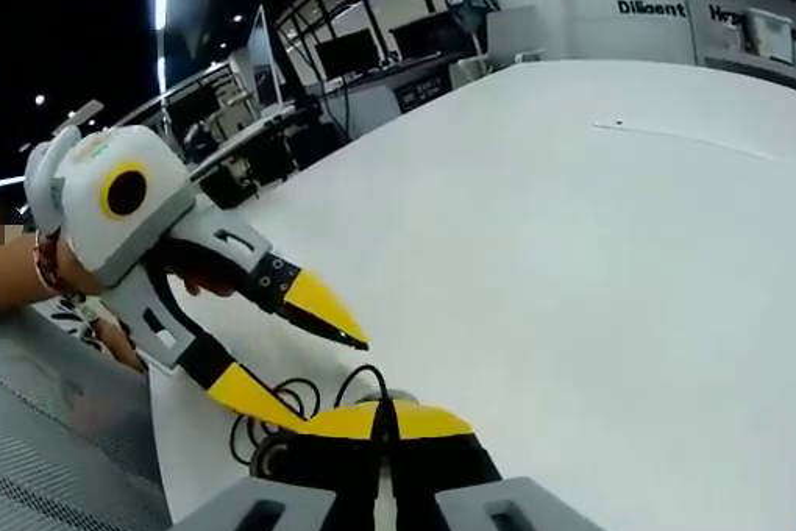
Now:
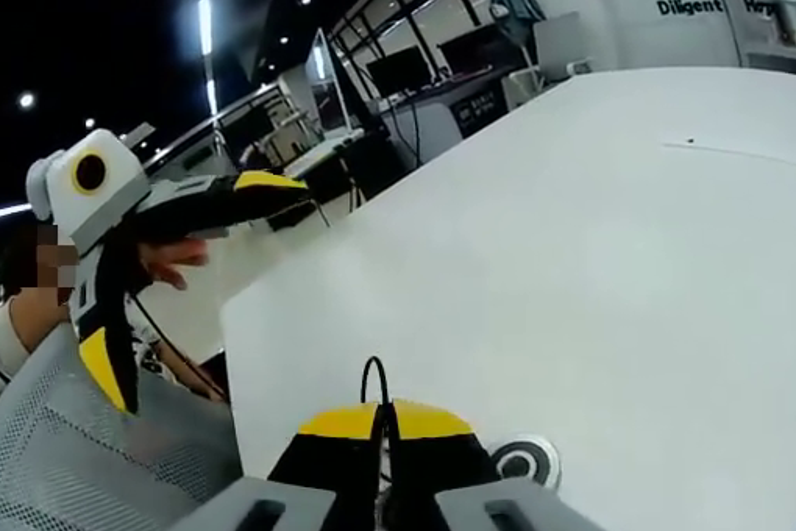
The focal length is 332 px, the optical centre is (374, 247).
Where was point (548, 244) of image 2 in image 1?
[450, 213]
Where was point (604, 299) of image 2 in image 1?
[498, 264]
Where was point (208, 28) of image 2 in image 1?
[163, 8]
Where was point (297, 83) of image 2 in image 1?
[244, 62]
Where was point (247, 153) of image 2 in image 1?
[192, 132]
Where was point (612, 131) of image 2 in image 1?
[540, 113]
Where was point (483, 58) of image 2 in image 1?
[433, 44]
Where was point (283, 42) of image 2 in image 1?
[236, 21]
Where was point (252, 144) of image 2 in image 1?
[197, 123]
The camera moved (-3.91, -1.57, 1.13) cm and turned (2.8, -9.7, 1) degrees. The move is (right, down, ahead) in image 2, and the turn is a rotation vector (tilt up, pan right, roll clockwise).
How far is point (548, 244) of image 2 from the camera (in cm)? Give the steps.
Same point in image 1: (450, 213)
Lens distortion: too large to triangulate
Depth ≈ 27.2 cm
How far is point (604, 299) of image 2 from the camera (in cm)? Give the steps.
Same point in image 1: (498, 264)
Lens distortion: too large to triangulate
Depth ≈ 19.0 cm
